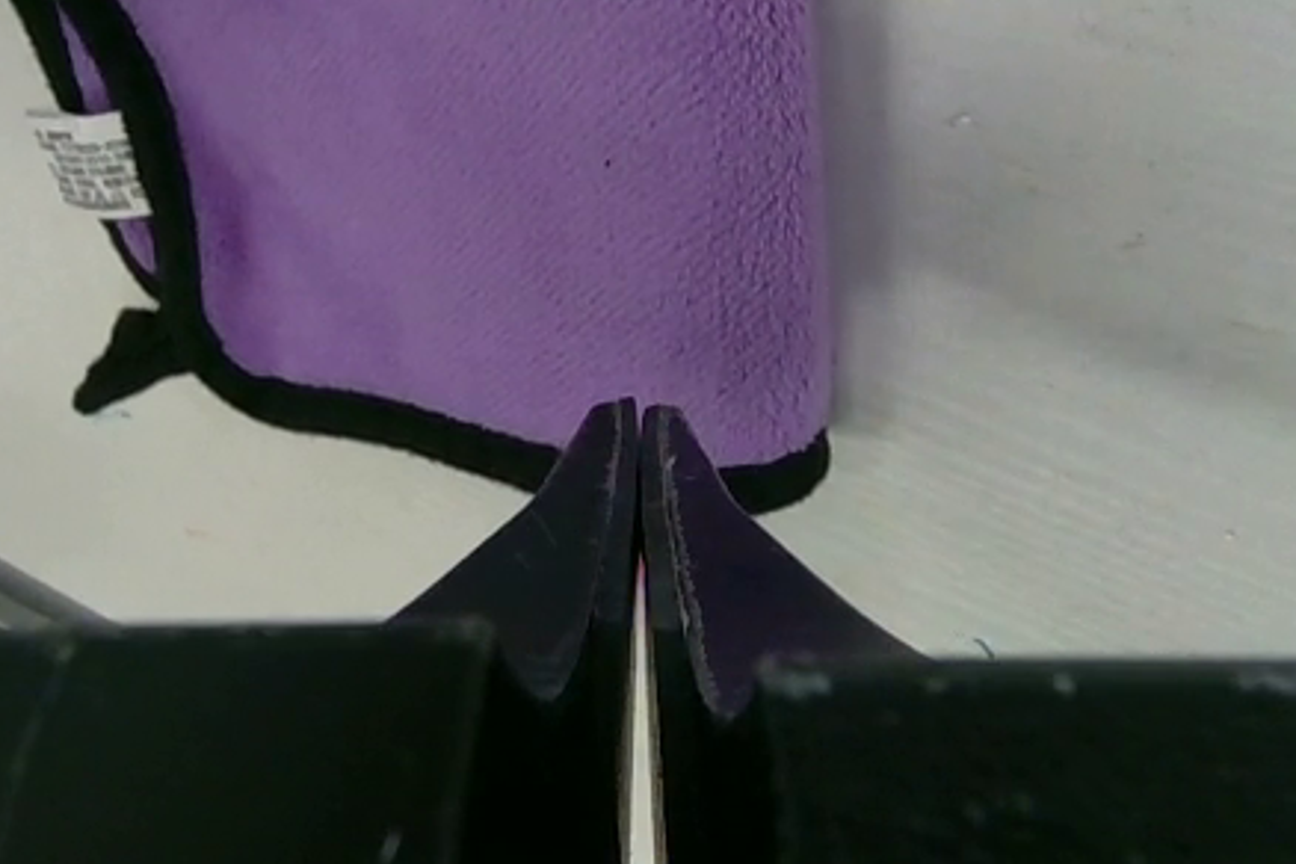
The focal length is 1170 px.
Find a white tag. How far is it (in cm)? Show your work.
Location: (90, 167)
Edge pixels: (75, 115), (108, 223)
Apparent span = sqrt((108 - 75)^2 + (223 - 115)^2) = 113 px
Real span ≈ 2.2 cm
Depth = focal length * real span / apparent span = 1170 * 2.2 / 113 = 22.8 cm
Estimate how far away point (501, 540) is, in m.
0.098
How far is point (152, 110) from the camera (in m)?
0.207
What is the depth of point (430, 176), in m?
0.194
